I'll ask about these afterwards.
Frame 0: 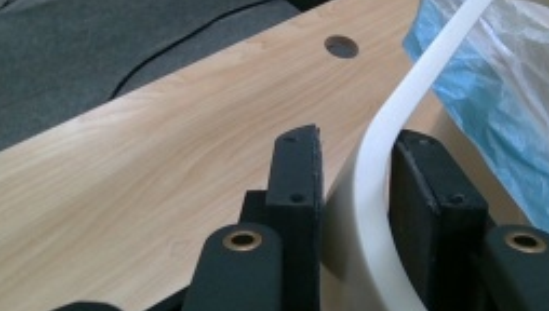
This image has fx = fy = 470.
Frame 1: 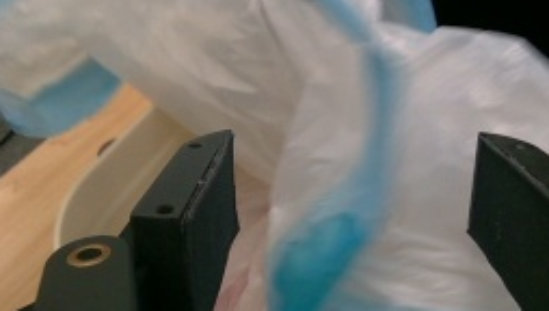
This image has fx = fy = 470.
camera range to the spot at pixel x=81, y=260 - 0.073 metres
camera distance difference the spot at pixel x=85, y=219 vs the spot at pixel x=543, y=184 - 0.345 metres
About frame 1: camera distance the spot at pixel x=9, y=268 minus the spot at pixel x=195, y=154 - 0.354 metres
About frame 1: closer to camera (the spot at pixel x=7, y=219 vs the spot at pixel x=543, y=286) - The spot at pixel x=543, y=286
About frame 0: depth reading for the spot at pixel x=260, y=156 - 0.511 metres
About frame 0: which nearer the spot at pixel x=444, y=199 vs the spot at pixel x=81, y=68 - The spot at pixel x=444, y=199
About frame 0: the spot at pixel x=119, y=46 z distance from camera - 1.547 metres
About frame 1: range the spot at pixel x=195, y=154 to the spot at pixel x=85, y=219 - 0.361 metres
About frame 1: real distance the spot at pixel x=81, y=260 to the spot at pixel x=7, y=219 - 0.477 metres
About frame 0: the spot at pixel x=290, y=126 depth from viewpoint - 0.543 metres
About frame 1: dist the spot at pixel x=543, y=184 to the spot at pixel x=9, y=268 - 0.482 metres
